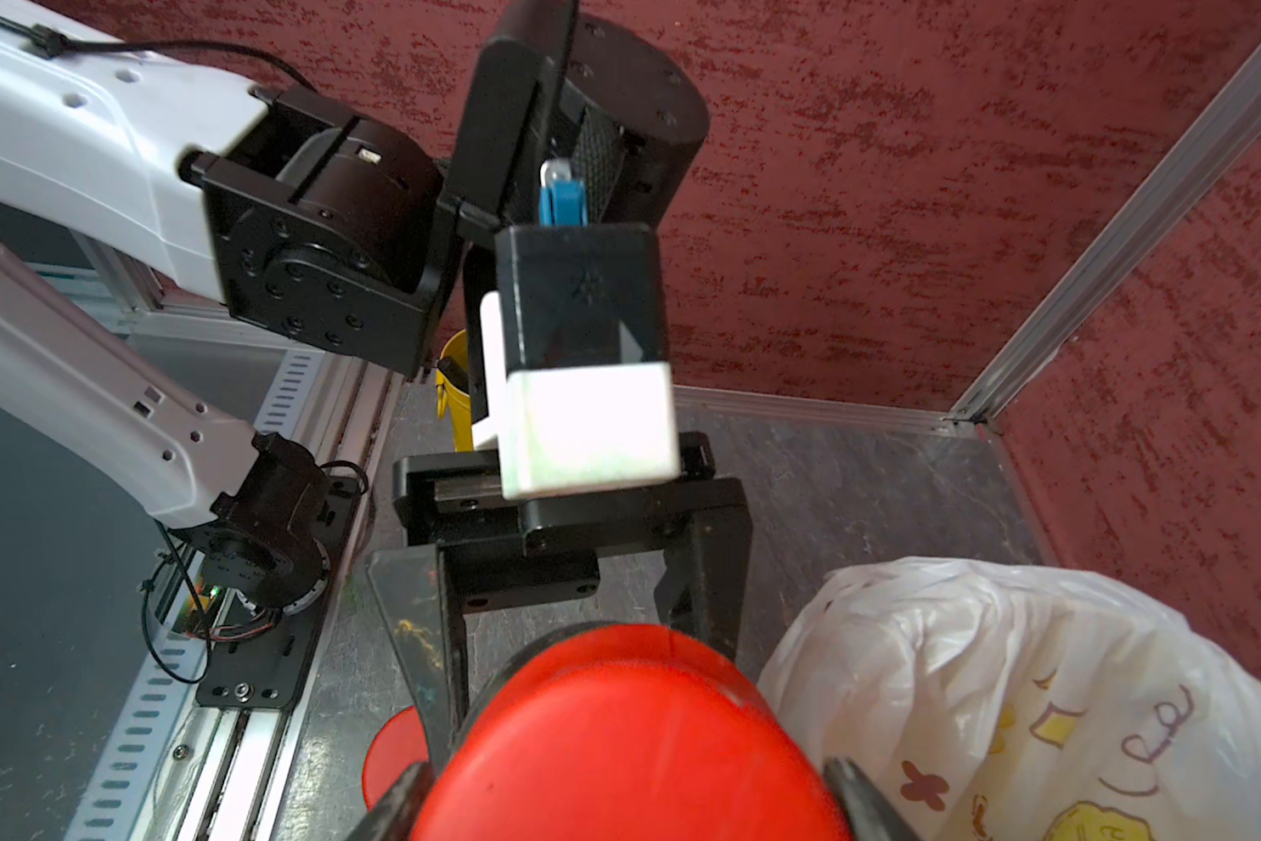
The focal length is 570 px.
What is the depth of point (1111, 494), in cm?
58.5
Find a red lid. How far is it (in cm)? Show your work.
Pixel: (634, 770)
Endpoints: (422, 809), (839, 809)
Size in the image = 839 - 422 = 417 px
Real size ≈ 5.6 cm
Depth = focal length · real size / size in the image = 570 · 5.6 / 417 = 7.7 cm
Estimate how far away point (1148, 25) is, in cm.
44.6
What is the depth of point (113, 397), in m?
0.31
